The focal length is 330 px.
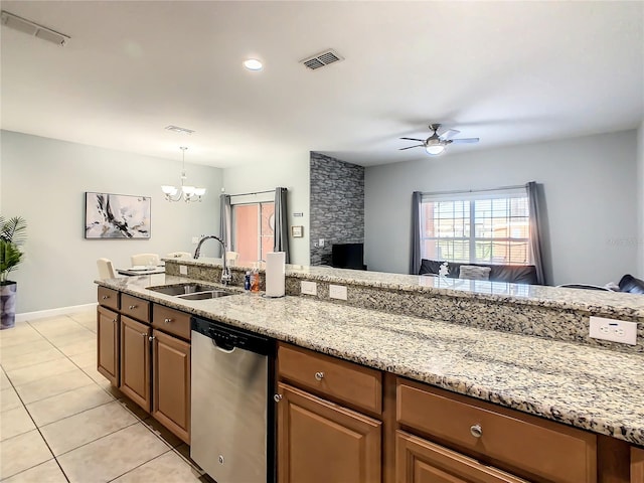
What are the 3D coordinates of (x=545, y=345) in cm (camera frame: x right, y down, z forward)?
(85, 39, 124)

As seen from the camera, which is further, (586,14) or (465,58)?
(465,58)

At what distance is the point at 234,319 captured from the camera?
5.28ft

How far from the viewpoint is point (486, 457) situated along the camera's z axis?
0.93 meters

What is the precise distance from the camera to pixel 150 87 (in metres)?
3.14

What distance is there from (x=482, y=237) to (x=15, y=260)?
23.0ft

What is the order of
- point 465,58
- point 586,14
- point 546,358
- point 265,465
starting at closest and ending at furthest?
1. point 546,358
2. point 265,465
3. point 586,14
4. point 465,58

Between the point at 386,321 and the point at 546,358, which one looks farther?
the point at 386,321

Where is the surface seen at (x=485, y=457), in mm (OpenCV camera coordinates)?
(464, 613, 934)

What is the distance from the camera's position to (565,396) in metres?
0.86

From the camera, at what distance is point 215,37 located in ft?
7.73

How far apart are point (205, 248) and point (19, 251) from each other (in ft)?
9.74

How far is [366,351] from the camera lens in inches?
47.0

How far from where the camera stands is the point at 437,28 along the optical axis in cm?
224

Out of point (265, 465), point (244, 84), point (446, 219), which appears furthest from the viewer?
point (446, 219)

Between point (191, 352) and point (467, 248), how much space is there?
5.22 m

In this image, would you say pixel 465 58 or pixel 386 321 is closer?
pixel 386 321

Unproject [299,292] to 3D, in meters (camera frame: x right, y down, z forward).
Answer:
(-0.15, 0.34, 2.17)

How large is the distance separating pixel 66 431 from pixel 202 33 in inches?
114

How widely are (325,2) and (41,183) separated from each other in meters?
5.18

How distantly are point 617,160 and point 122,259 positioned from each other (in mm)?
7817

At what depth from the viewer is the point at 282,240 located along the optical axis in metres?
6.05

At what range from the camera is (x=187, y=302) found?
1.97 m
